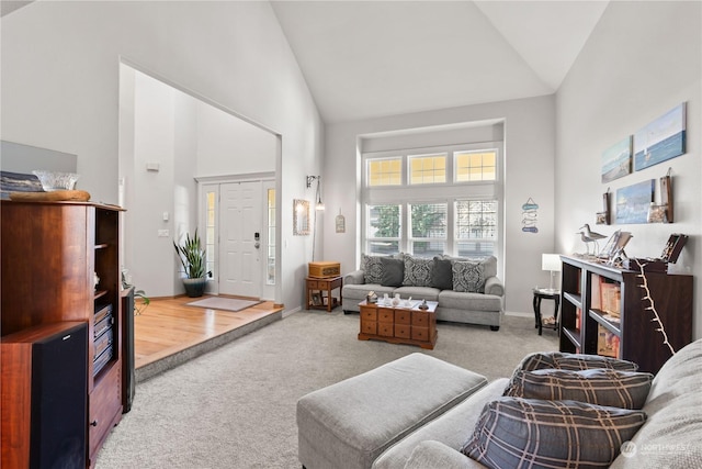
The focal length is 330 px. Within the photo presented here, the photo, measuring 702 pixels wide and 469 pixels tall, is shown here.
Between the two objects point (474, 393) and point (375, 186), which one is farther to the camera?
point (375, 186)

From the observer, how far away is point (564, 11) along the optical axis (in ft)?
11.3

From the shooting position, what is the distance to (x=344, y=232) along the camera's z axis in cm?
610

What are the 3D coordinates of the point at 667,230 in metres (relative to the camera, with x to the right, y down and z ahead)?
(2.07, -0.03, 2.16)

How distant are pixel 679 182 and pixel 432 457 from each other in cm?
229

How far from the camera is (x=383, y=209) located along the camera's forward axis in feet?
20.4

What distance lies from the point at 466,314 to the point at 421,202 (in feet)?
7.22

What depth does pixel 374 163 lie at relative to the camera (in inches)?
249

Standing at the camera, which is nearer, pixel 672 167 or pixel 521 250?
pixel 672 167

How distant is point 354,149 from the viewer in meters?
6.09

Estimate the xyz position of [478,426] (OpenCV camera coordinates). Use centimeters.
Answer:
(39, 59, 102)

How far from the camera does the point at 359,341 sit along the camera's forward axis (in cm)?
400

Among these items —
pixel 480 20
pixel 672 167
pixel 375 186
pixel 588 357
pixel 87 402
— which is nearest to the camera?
pixel 588 357

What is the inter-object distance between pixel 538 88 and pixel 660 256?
3.59m

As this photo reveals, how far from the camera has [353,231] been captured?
6.02m

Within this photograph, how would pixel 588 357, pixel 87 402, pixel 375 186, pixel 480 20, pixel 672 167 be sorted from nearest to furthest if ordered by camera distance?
pixel 588 357, pixel 87 402, pixel 672 167, pixel 480 20, pixel 375 186

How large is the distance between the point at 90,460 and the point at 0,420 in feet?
1.91

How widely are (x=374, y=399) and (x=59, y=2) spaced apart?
3.35 metres

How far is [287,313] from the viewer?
5098 millimetres

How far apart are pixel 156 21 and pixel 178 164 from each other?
3.10 meters

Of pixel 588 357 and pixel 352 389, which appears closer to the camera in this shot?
pixel 588 357

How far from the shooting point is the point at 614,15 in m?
2.93

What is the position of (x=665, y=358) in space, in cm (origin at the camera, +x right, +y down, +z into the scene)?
(183, 72, 192)
